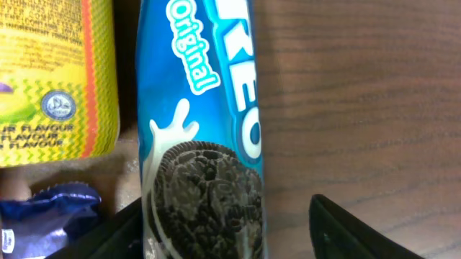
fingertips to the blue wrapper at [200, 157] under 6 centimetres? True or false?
true
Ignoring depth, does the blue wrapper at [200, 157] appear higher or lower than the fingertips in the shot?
higher
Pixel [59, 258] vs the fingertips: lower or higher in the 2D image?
lower
